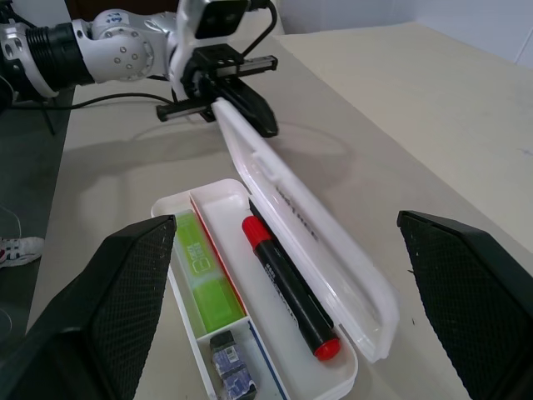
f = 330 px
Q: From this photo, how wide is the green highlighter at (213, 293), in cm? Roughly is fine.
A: 3 cm.
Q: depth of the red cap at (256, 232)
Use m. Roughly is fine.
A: 0.27 m.
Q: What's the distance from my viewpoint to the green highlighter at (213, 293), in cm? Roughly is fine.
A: 23 cm.
